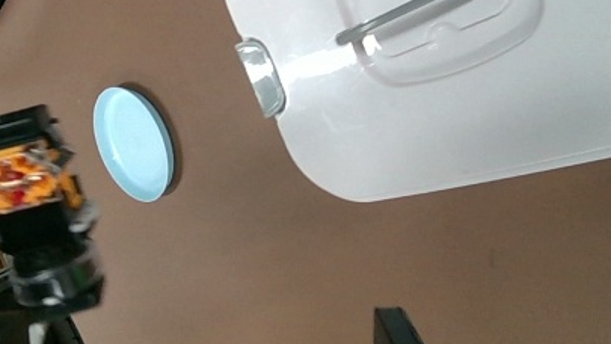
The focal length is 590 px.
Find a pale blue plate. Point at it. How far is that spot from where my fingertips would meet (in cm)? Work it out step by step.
Where the fingertips would meet: at (201, 320), depth ≈ 16.4 cm
Pale blue plate: at (135, 144), depth ≈ 91.4 cm
Forward = object depth − fingertip depth = 91.4 − 16.4 = 75.0 cm
Right of the fingertips ≈ -15.4 cm
Down from the fingertips ≈ -0.3 cm
Straight-line distance = √(forward² + right² + down²) = √(75.0² + (-15.4)² + (-0.3)²) = 76.6 cm
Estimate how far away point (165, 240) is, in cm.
94.7
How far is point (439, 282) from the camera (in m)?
0.60
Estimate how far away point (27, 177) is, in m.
0.24
